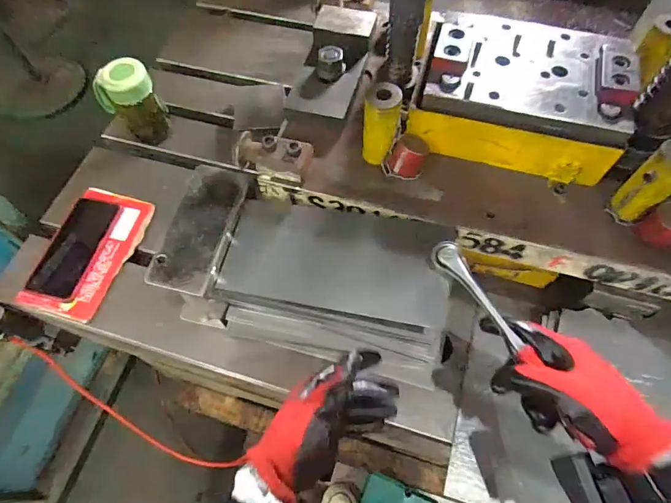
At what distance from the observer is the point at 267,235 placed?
21.28 inches

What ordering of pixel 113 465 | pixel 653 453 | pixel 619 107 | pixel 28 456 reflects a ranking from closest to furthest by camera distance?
pixel 653 453 < pixel 619 107 < pixel 28 456 < pixel 113 465

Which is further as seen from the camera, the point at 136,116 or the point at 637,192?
the point at 136,116

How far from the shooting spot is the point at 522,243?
0.489 m

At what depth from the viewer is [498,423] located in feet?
1.695

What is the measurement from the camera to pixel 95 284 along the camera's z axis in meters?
0.607

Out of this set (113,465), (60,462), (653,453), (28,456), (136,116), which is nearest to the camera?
(653,453)

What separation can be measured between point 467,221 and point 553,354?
19.3 cm

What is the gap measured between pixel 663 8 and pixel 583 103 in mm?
767

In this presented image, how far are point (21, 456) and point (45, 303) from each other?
82.7 centimetres

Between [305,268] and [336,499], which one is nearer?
[305,268]

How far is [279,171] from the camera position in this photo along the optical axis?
51.3cm

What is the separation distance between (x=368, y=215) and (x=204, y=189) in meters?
0.204

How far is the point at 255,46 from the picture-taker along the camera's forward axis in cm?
86.8

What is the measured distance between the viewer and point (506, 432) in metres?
0.511

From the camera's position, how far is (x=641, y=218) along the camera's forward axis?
0.482 metres

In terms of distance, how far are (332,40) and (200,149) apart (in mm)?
314

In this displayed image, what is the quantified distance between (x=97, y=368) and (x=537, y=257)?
1395mm

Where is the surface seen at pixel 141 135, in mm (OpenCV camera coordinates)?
(-327, -195, 724)

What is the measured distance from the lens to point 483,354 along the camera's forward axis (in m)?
0.547

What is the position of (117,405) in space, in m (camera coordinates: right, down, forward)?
(-0.779, 0.551, 1.532)

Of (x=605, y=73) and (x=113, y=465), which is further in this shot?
(x=113, y=465)

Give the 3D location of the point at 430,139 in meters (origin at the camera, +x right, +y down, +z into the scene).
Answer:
(0.115, -0.135, 0.519)
